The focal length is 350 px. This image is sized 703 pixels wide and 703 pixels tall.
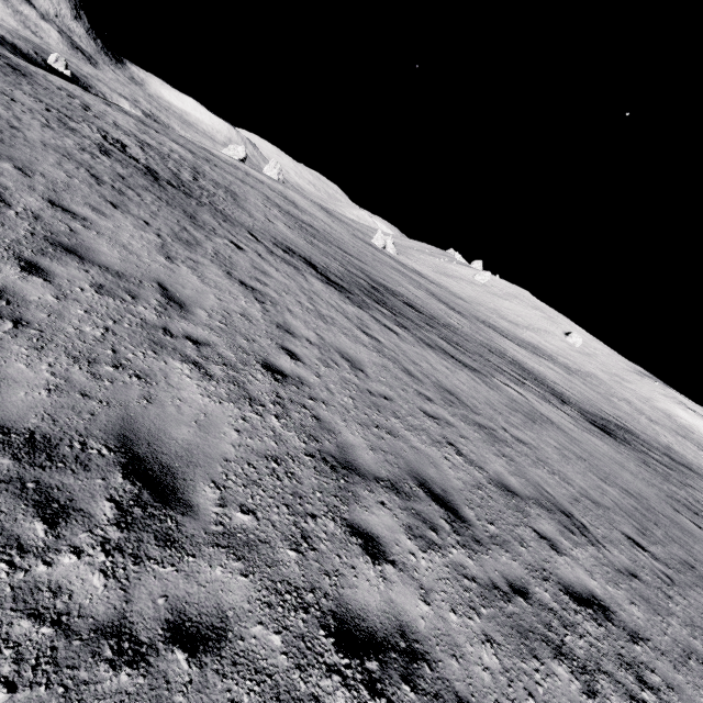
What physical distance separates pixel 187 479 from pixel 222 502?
407 millimetres

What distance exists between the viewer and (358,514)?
4.23 metres

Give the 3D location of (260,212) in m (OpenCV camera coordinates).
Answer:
(-6.43, -9.86, 24.94)

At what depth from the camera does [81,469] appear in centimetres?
294

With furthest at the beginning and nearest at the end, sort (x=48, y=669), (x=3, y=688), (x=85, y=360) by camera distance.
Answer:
1. (x=85, y=360)
2. (x=48, y=669)
3. (x=3, y=688)

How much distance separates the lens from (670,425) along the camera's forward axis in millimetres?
52844

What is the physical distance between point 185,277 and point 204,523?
235 inches

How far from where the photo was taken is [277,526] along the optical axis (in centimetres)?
348

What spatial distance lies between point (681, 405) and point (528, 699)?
3306 inches

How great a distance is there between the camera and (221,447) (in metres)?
3.98

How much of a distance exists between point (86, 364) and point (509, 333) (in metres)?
55.7

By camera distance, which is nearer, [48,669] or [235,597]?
[48,669]

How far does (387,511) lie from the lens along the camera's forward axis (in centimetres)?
456

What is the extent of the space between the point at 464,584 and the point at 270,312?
6670 mm

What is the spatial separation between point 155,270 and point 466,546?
738 cm

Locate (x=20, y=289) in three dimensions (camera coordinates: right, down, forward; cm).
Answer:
(-417, -78, 443)

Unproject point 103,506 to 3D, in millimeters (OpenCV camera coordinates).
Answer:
(-1961, 1231, 2783)

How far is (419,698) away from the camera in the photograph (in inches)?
111

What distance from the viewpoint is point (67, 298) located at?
4.80m

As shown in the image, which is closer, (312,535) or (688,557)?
(312,535)

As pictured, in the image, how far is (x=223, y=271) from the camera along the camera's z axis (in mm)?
9336

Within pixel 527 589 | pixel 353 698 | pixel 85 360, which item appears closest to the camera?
pixel 353 698

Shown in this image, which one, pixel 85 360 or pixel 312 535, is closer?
pixel 312 535
